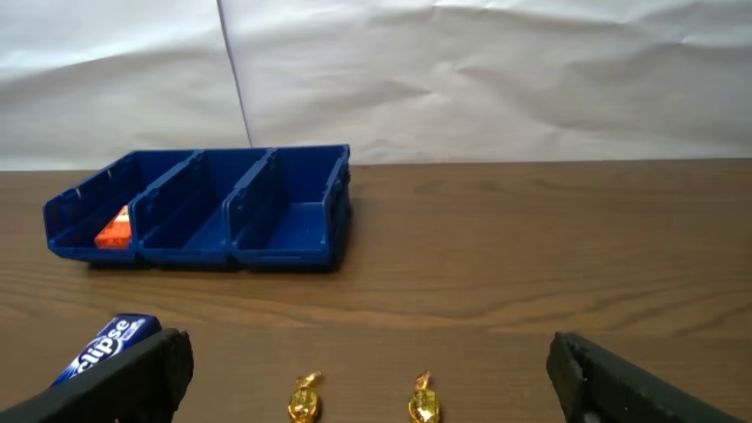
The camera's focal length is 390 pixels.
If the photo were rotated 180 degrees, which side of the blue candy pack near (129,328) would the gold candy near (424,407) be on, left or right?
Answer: Left
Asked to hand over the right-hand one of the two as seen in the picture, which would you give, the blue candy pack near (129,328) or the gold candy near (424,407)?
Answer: The gold candy
